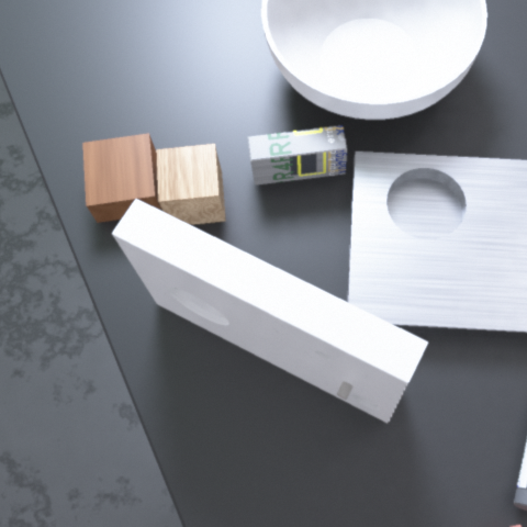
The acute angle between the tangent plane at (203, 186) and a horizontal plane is 0°.
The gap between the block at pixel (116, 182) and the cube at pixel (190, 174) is 0.5 cm.
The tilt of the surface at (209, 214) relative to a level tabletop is 90°.
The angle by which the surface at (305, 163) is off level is 90°.
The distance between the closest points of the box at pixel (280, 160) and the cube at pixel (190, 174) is 2.2 cm.
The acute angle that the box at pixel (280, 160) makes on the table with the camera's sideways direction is 6°.
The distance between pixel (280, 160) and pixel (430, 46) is 15.7 cm.
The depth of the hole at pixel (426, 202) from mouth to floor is 1.5 cm.
